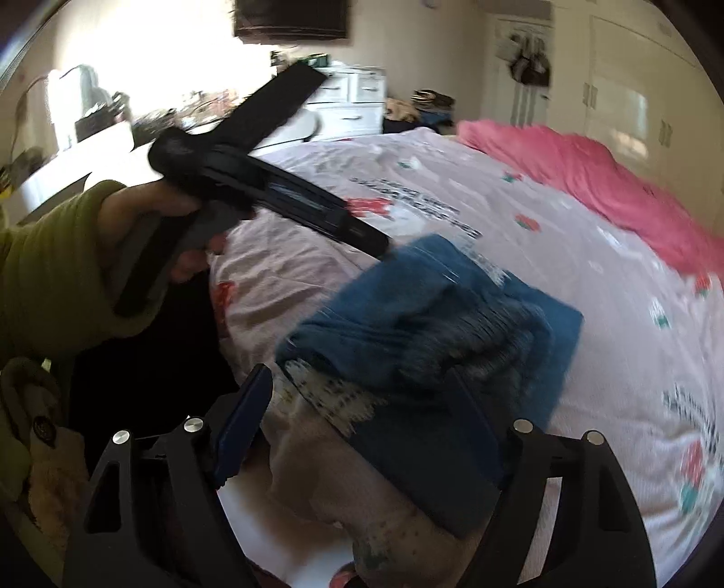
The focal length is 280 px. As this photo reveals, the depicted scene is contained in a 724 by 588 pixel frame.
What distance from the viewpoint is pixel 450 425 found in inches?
5.98

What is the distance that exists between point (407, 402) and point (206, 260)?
165 millimetres

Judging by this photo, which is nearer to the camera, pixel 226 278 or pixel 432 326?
pixel 432 326

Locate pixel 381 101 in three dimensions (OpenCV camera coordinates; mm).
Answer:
(138, -1234, 1416)

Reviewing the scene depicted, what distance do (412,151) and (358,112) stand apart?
101.6 centimetres

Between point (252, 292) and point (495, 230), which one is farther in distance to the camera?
point (495, 230)

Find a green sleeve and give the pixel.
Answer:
(54,271)

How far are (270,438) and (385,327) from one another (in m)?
0.141

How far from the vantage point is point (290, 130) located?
119.6 cm

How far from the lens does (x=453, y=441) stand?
14.5cm

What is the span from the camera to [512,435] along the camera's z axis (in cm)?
6.6

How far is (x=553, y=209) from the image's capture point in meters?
0.471

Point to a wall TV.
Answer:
(289, 17)

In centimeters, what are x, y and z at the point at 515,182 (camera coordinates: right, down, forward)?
(37.3, -27.8, 54.9)

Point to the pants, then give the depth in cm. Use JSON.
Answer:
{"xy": [430, 326], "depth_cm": 17.0}

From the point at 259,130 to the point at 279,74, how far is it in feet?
0.137

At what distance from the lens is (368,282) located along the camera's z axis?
22.1 centimetres

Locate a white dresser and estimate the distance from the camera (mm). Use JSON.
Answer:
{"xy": [357, 104], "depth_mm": 1345}

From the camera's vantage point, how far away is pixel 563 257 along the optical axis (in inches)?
13.30

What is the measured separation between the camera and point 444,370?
147 millimetres

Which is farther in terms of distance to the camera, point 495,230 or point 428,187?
point 428,187
